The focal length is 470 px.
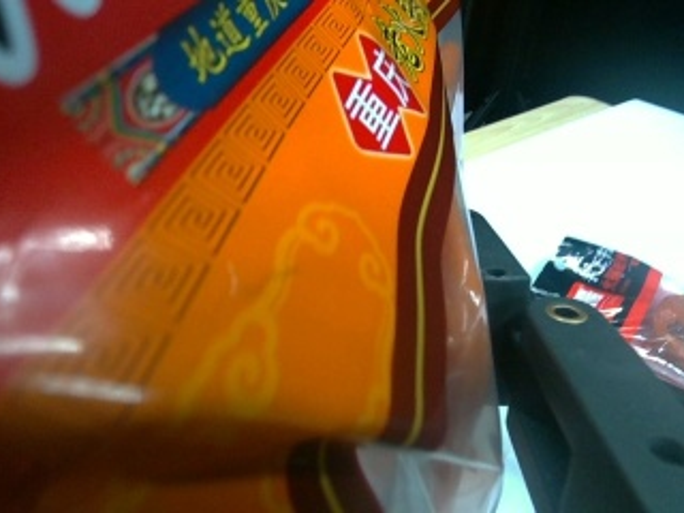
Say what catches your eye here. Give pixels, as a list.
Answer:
- film [259, 266]

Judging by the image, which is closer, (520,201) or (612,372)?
(612,372)

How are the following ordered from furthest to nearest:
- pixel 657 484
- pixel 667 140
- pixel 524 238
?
pixel 667 140 → pixel 524 238 → pixel 657 484

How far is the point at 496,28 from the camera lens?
134.7 centimetres

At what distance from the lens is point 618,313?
0.282 m

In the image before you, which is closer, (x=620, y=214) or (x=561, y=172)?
(x=620, y=214)

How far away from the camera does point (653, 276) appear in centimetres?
30.7

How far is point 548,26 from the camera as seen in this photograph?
1.206 meters

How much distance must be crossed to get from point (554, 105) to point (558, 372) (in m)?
0.633

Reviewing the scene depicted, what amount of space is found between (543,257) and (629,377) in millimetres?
314

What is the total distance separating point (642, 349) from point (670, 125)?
39.5 cm

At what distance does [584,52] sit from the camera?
1058 mm

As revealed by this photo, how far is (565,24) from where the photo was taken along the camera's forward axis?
44.72 inches

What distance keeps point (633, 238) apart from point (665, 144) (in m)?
0.198

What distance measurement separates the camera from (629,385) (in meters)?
0.060

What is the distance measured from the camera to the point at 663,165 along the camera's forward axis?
1.499ft

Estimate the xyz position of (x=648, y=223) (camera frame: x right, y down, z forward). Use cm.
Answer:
(26.2, -2.8, 38.4)

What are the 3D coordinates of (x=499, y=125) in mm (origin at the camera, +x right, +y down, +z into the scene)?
(191, -160, 556)
